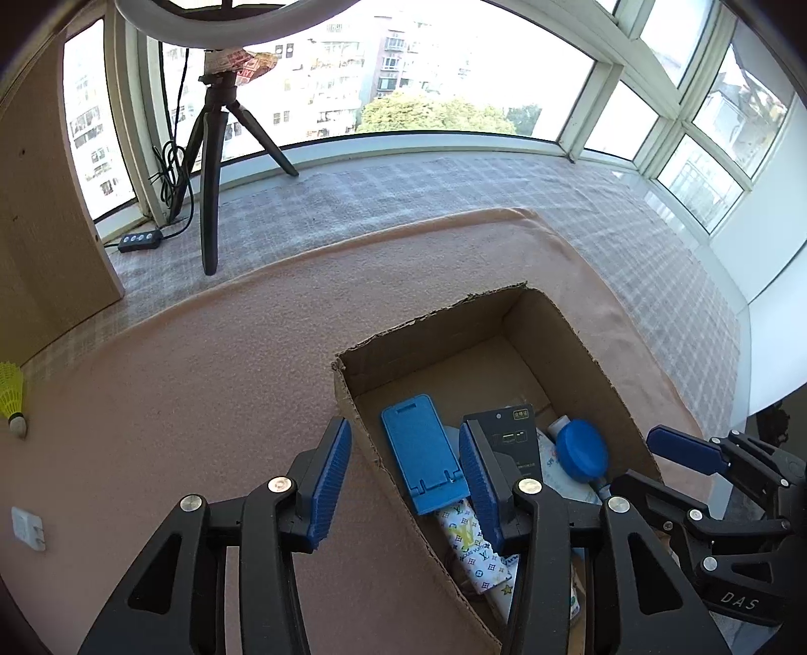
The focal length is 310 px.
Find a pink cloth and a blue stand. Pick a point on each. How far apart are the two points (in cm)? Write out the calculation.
Pink cloth: at (202, 378), depth: about 21.8 cm
Blue stand: at (424, 461), depth: about 19.8 cm
Offset across the image: about 18.8 cm
Depth offset = 21.8 - 19.8 = 2.0 cm
Distance = sqrt(offset across the image^2 + depth offset^2) = sqrt(18.8^2 + 2.0^2) = 18.9 cm
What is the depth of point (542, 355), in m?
0.255
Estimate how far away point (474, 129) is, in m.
0.543
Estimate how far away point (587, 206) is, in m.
0.524
